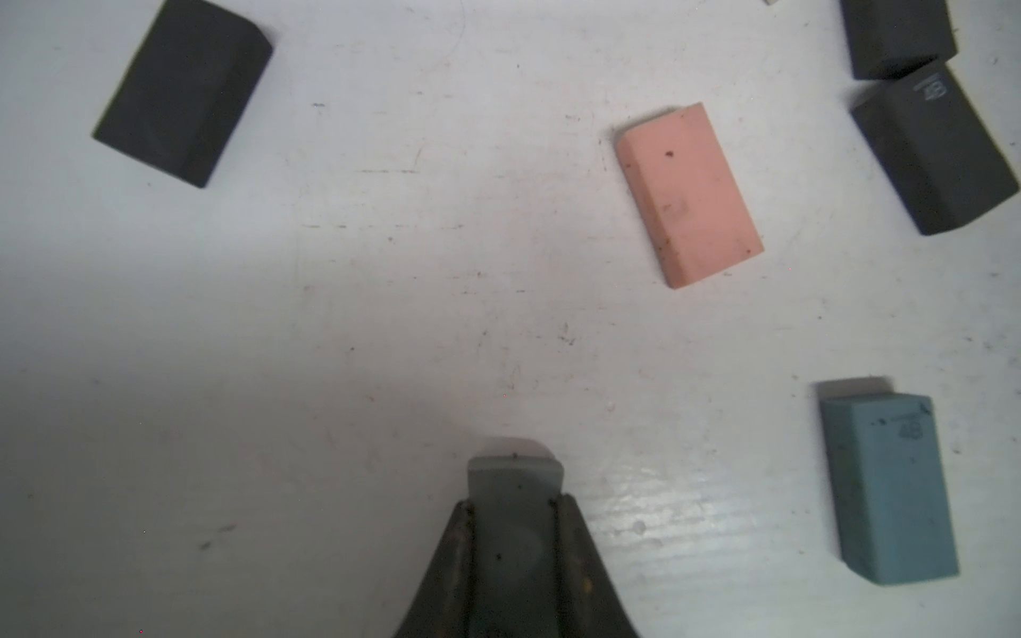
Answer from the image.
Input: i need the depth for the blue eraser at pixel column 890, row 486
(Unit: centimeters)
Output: 9.5 centimeters
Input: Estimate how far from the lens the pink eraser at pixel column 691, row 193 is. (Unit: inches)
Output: 3.9 inches
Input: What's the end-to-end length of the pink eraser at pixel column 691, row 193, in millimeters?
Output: 43 millimeters
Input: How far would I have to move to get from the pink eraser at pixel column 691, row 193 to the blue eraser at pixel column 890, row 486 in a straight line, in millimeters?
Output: 90 millimeters
